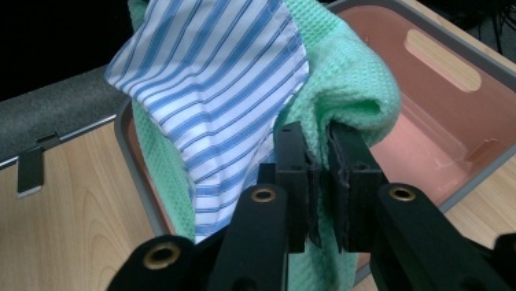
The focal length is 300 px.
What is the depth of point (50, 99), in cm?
117.7
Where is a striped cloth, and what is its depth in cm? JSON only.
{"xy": [209, 65], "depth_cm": 12.5}
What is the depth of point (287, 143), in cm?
8.8
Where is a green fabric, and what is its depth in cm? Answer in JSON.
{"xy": [347, 94], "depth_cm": 9.4}
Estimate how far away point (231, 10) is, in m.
0.122
